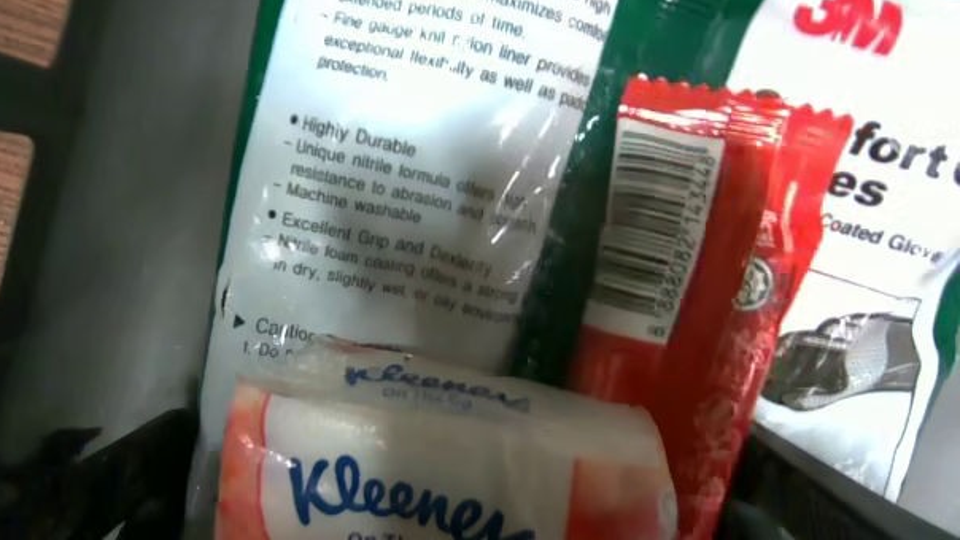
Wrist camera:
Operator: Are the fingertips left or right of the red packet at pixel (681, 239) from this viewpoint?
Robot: Left
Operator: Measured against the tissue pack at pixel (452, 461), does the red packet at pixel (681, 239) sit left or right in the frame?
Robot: Right
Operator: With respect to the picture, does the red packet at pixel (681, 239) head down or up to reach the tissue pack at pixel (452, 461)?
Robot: Down
